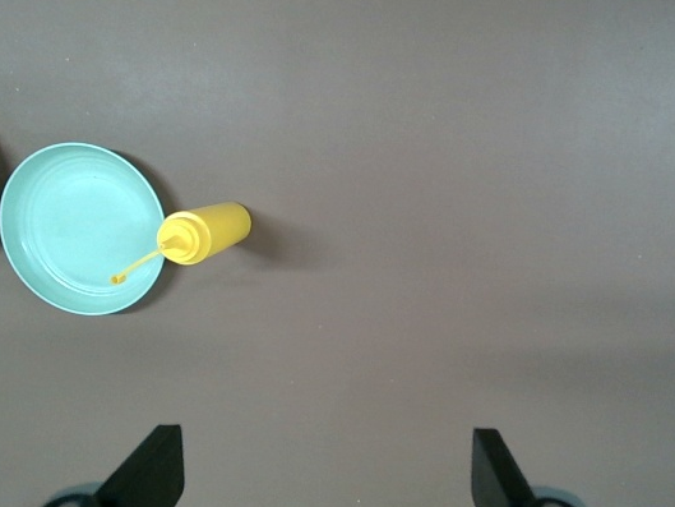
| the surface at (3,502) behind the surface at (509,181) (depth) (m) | 0.154 |
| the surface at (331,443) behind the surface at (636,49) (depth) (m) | 0.120 |
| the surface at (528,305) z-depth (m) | 0.551 |
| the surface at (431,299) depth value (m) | 0.564 |
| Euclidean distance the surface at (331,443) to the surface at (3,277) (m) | 0.454 |
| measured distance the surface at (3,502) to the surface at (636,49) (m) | 0.957 |
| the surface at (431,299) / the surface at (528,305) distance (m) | 0.110 |
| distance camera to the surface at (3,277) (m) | 0.627 |
